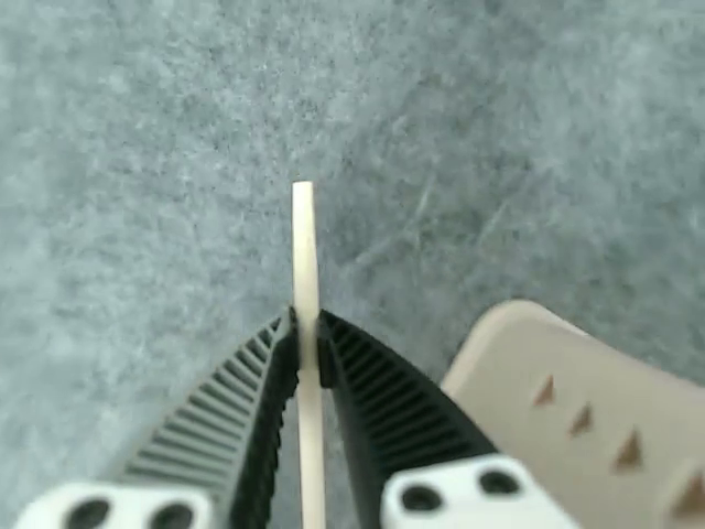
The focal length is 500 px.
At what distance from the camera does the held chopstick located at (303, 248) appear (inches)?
Approx. 5.6 inches
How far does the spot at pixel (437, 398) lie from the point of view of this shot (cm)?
Approx. 9.7 centimeters
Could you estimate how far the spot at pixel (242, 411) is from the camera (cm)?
Approx. 9.6 centimeters
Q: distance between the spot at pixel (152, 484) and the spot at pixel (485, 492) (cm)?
Approx. 5.1 centimeters
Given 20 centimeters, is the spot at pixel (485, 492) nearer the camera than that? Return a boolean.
True
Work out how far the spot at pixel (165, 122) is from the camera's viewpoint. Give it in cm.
Approx. 16.2 centimeters
